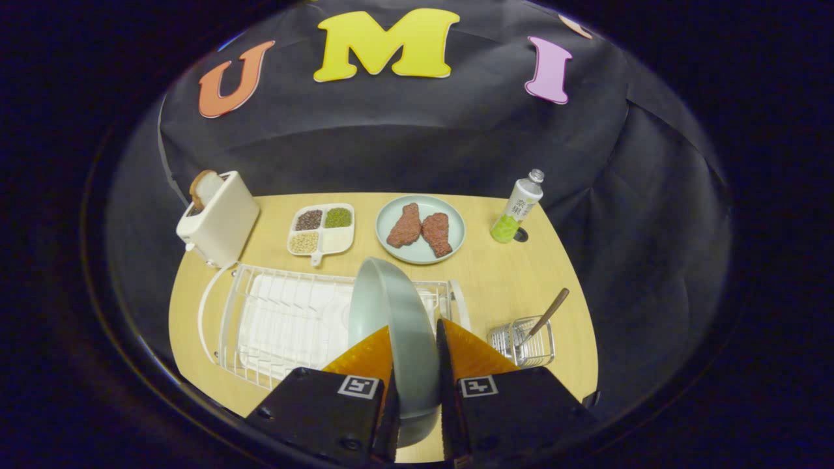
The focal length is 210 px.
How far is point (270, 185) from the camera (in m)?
0.560
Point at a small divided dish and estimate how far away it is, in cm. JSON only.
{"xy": [334, 238], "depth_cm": 44.7}
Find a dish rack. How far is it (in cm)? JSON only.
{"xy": [288, 307], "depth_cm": 31.5}
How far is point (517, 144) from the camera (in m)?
0.555
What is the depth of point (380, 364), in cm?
8.4
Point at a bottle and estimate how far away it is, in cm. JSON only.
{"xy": [525, 196], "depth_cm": 36.5}
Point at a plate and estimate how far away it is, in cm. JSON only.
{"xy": [418, 255], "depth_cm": 44.3}
